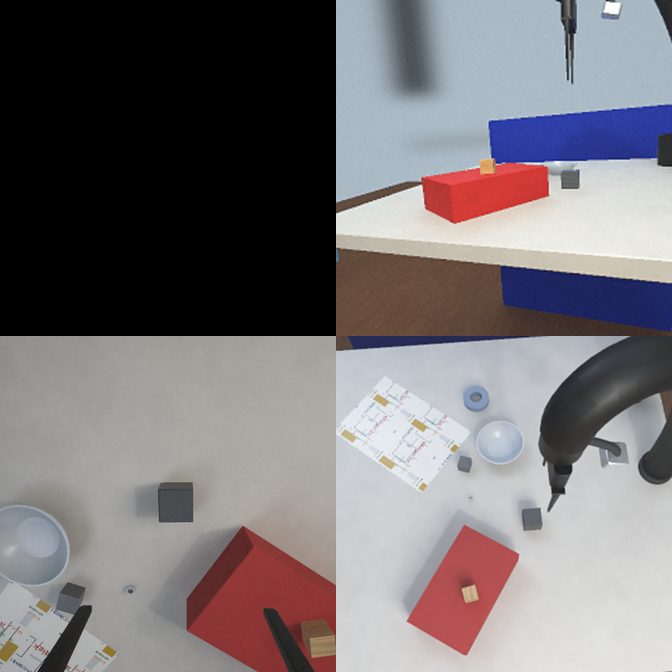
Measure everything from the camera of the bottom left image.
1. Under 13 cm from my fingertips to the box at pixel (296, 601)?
no
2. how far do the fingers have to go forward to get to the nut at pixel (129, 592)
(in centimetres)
26.5 cm
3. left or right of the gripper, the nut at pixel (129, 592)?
left
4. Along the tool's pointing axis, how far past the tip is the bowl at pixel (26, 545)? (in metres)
0.267 m
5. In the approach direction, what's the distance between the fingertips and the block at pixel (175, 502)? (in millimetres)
219 mm
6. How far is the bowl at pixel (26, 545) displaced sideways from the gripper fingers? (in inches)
left: 8.8 in
